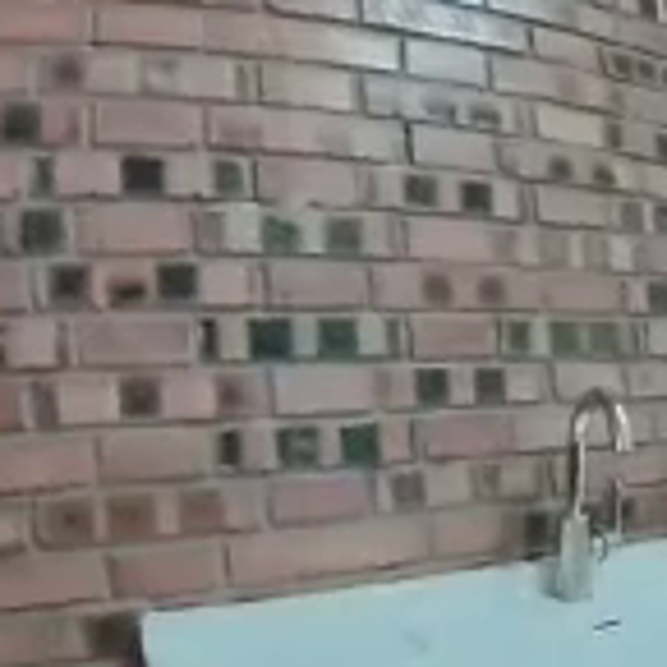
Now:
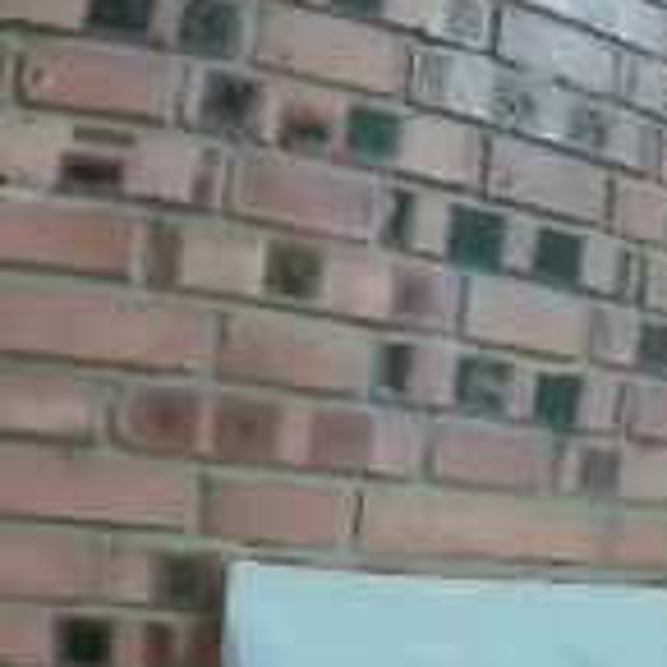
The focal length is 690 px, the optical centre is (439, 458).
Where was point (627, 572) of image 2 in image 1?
[453, 561]
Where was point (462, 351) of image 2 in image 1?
[278, 426]
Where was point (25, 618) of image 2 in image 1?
out of view
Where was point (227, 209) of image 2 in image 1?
[83, 363]
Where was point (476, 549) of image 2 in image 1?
[322, 569]
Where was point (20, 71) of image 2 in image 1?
out of view
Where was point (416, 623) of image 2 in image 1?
[282, 631]
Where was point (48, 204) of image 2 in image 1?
out of view
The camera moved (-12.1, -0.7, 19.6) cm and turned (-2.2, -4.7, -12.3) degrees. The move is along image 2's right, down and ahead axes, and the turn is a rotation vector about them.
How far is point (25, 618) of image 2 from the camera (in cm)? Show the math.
Match in image 1: out of view, so can't triangulate
Depth by eye ≈ 47.7 cm
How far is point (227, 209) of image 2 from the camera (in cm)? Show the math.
Match in image 1: (83, 363)
Lens distortion: too large to triangulate
Depth by eye ≈ 48.8 cm
